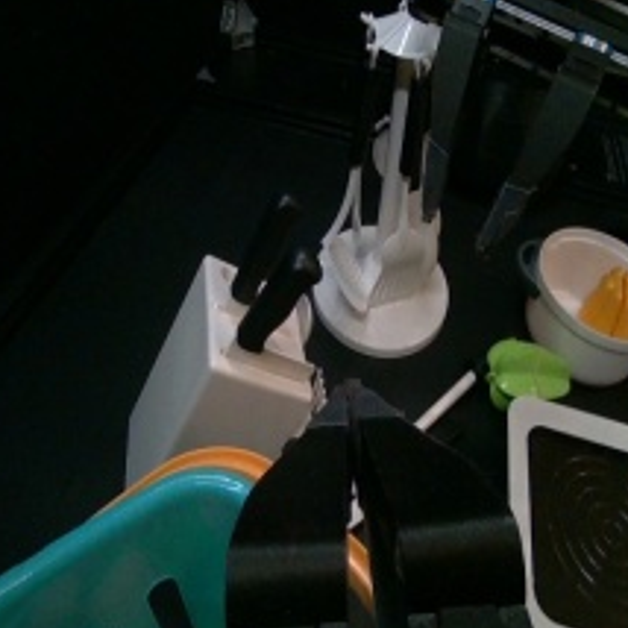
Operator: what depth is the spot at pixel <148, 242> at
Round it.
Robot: around 46 centimeters
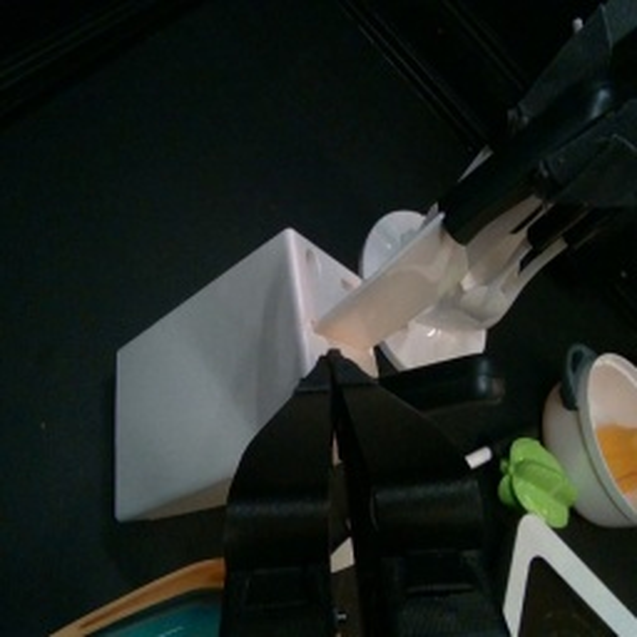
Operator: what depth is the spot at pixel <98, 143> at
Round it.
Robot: around 26 centimeters
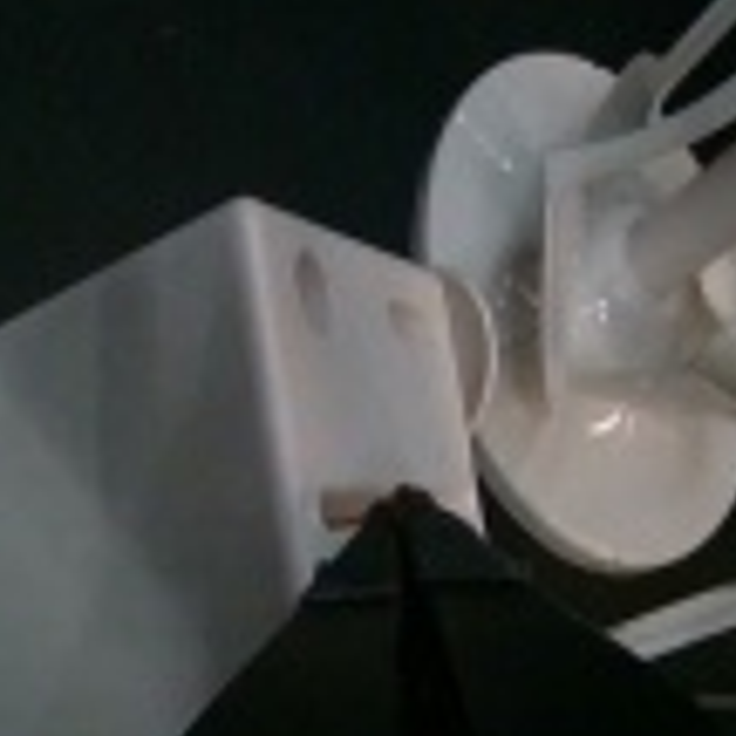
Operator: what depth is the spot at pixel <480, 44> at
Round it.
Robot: around 31 centimeters
